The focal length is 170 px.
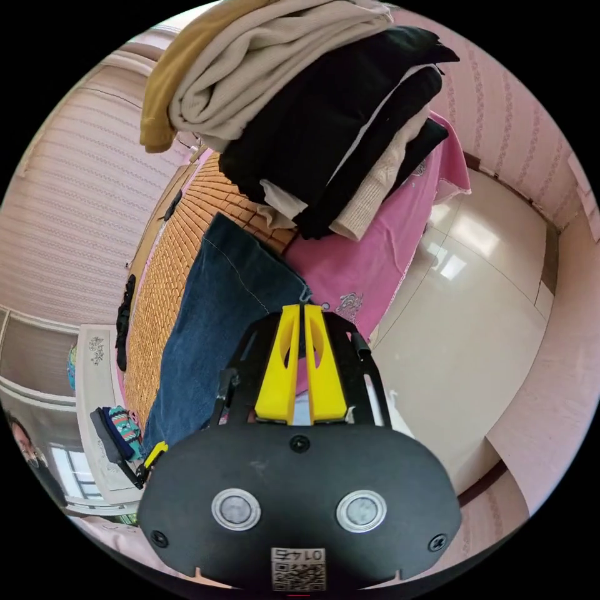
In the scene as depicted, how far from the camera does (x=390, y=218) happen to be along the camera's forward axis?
0.696 ft

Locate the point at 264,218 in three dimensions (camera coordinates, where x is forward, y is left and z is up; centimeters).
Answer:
(26.1, 6.0, 14.5)

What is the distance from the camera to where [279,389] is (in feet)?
0.217

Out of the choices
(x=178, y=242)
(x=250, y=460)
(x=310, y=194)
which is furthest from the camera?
(x=178, y=242)

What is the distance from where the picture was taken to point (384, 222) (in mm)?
211

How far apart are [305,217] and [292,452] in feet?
0.621

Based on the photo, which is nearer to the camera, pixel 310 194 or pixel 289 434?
pixel 289 434

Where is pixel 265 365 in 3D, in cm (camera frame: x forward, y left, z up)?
(7.6, 1.6, -2.7)

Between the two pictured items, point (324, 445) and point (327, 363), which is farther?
point (327, 363)

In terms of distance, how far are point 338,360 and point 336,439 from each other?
0.038 m

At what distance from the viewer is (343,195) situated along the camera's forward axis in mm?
143

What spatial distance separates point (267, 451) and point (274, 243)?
9.44 inches

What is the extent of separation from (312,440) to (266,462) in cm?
1.5

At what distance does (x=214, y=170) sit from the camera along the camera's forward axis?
47.3cm

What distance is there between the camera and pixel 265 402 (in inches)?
2.40

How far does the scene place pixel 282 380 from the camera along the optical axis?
0.229 feet

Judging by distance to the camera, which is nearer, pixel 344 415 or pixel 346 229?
pixel 344 415

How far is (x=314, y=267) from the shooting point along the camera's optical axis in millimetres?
215

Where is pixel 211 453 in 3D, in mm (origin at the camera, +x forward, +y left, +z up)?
(38, 27, -45)

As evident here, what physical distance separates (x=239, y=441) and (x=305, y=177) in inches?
6.59

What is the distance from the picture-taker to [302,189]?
0.410 feet

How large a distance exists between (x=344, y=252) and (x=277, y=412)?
0.652ft

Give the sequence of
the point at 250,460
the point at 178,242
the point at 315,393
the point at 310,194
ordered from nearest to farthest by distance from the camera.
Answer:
the point at 250,460
the point at 315,393
the point at 310,194
the point at 178,242
